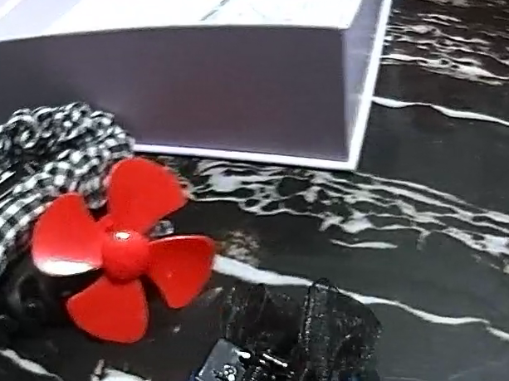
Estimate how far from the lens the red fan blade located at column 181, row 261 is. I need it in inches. Maybe 6 inches.
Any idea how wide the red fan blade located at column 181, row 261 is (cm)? 2 centimetres wide.
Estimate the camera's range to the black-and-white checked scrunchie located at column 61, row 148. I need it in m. It's 0.17 metres away.
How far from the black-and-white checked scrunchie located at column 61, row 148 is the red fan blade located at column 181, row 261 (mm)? roughly 62 millimetres
